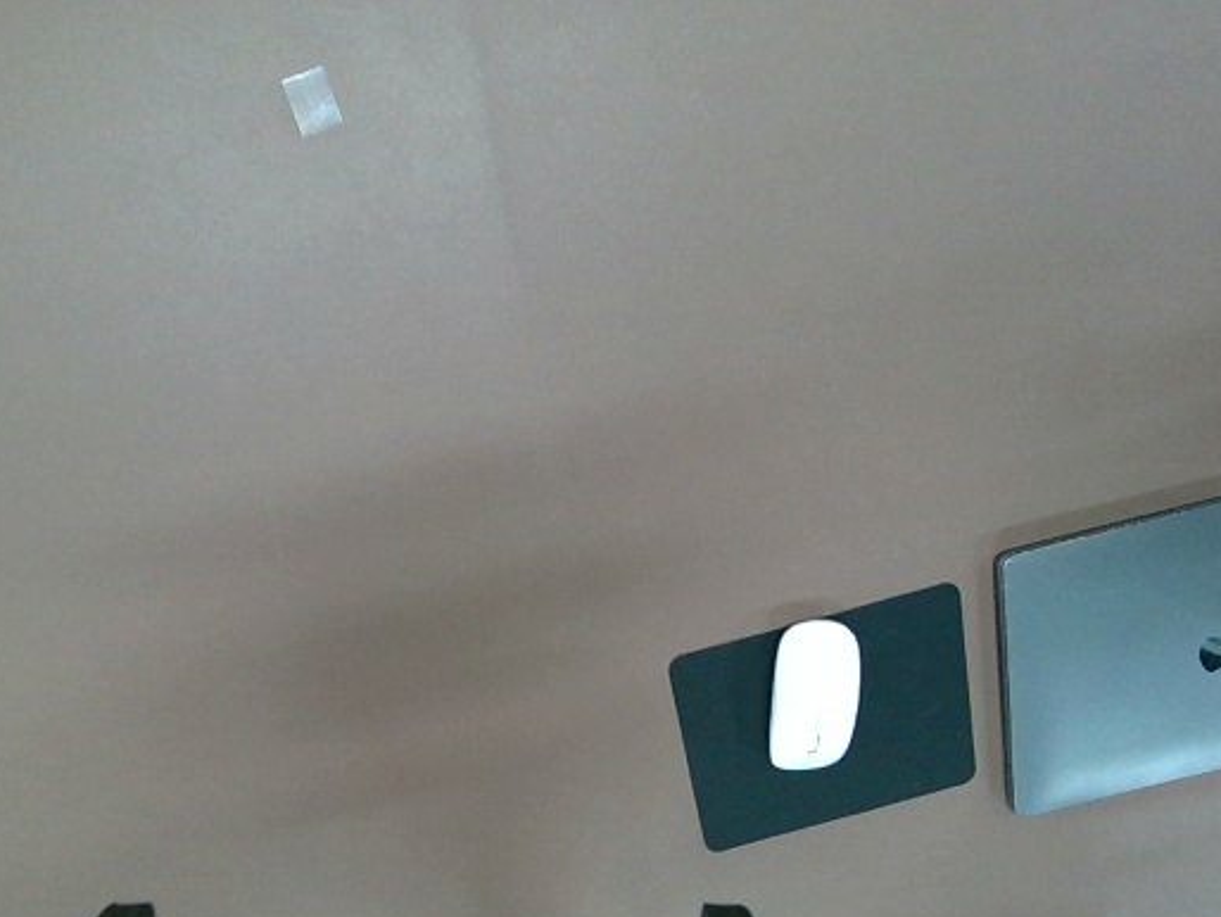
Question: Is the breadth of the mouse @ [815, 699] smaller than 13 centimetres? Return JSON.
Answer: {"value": true}

